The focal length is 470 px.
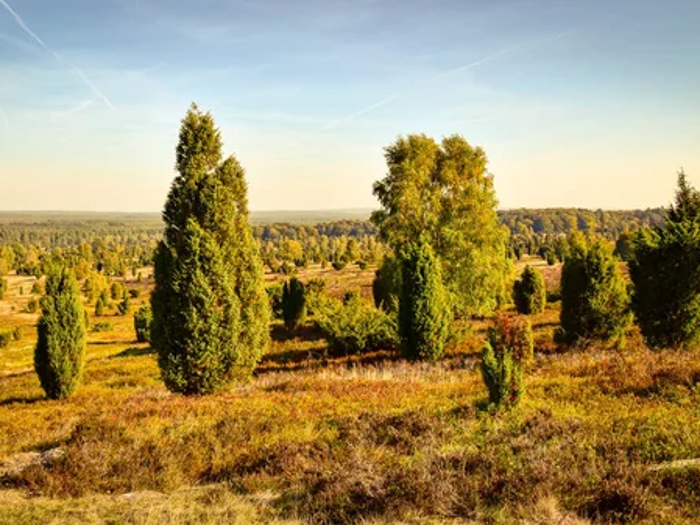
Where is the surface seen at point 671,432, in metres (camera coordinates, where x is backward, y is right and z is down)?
(-8.47, 5.54, 2.94)

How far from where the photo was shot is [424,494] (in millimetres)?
6570

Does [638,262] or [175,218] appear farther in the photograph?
[638,262]

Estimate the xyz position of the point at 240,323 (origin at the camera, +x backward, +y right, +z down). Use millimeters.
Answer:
(-14638, -3477, 1927)

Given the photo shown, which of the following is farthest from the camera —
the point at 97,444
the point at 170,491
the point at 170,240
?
the point at 170,240

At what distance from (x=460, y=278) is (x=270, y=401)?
17539 mm

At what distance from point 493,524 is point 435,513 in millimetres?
749

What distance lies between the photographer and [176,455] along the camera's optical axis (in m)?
8.73

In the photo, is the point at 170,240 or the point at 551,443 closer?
the point at 551,443

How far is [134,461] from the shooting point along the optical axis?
833cm

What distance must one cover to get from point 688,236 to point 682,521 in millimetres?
13419

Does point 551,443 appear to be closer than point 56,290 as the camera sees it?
Yes

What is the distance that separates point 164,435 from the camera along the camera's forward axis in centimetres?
989

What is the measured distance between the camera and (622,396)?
454 inches

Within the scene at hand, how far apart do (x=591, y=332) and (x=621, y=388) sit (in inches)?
345

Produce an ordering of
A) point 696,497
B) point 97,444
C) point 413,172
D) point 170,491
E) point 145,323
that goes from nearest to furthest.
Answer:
point 696,497
point 170,491
point 97,444
point 413,172
point 145,323

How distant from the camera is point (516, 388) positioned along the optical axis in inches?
425

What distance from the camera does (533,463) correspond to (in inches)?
286

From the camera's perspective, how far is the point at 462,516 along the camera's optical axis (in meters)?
6.25

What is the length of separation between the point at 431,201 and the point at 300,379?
15.7 meters

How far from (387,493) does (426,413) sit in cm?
404

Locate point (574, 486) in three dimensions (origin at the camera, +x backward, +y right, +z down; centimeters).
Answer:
(-671, 310, 312)

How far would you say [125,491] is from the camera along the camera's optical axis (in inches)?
297
